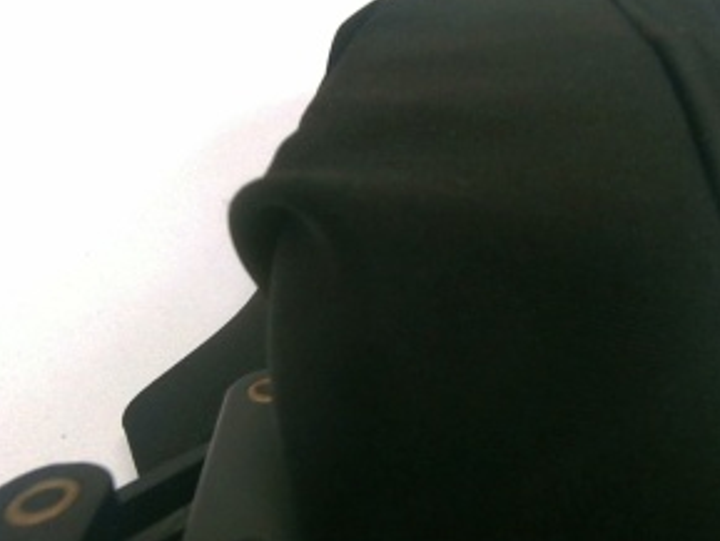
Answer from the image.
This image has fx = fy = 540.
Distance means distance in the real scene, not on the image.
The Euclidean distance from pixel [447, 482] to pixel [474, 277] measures 2.6 centimeters.
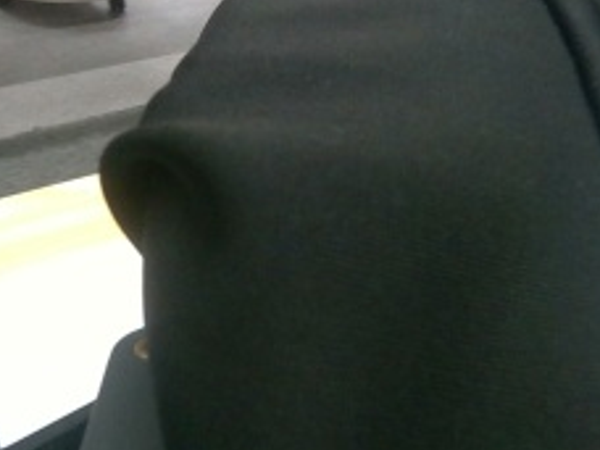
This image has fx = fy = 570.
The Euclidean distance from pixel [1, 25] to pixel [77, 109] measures 47.4 centimeters.
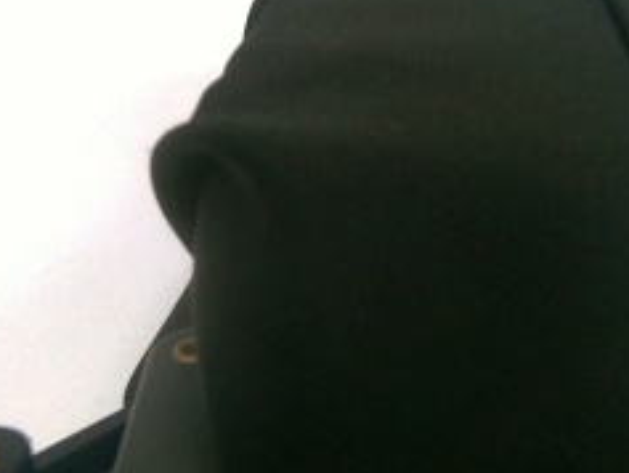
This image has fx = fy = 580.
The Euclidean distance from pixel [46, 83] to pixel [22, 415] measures 10.6 centimeters.
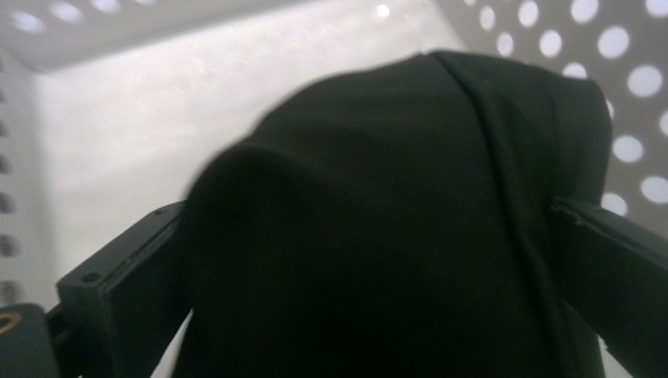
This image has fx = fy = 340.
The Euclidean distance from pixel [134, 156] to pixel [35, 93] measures 5.4 centimeters.
